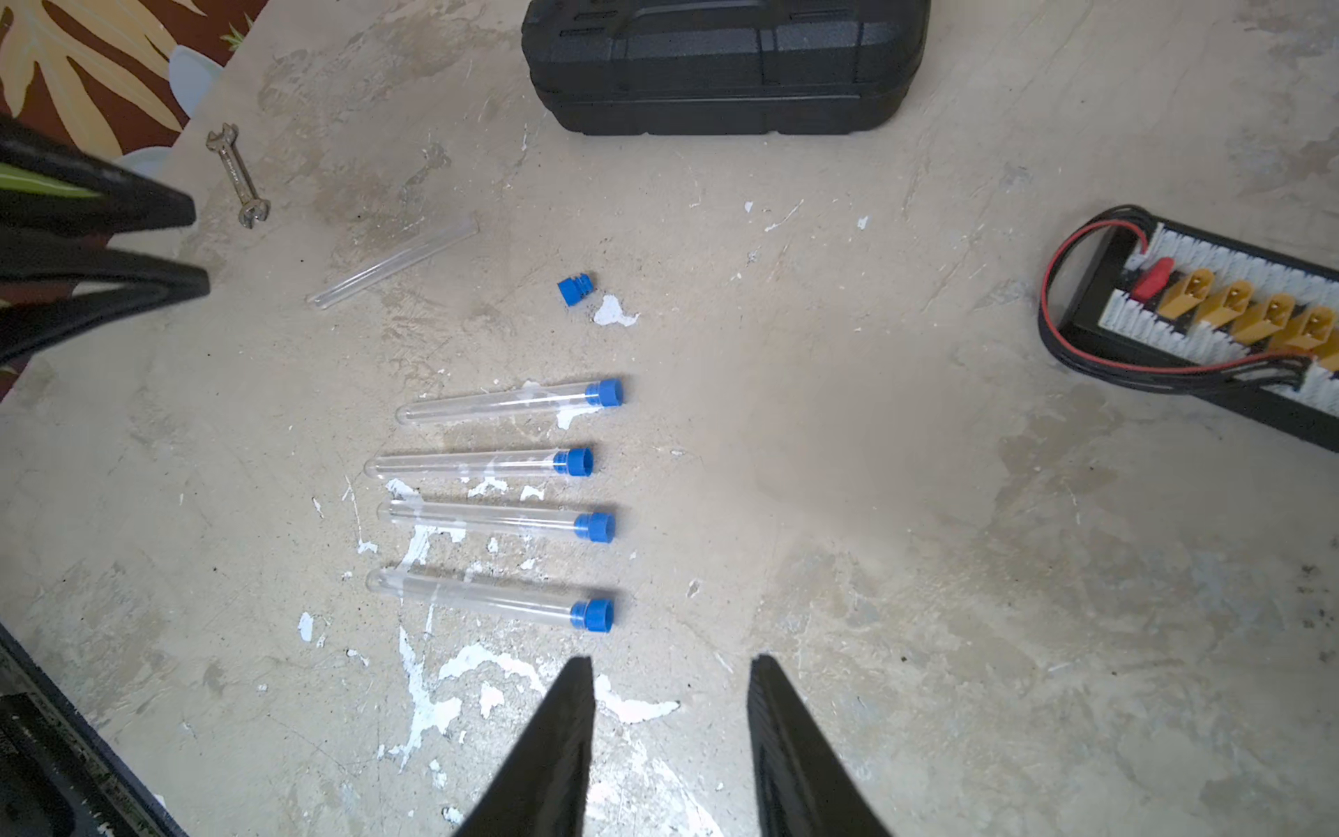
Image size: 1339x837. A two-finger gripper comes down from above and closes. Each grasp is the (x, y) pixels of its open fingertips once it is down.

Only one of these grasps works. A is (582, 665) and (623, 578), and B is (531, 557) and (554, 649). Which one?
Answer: A

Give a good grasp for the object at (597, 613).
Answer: [[591, 654], [594, 575]]

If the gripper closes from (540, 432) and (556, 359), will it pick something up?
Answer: No

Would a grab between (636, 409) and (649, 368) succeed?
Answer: No

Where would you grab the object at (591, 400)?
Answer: [[601, 421], [607, 370]]

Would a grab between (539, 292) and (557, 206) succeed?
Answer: No

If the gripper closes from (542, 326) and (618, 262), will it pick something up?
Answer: Yes

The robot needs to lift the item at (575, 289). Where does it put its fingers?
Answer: [[572, 273], [589, 315]]

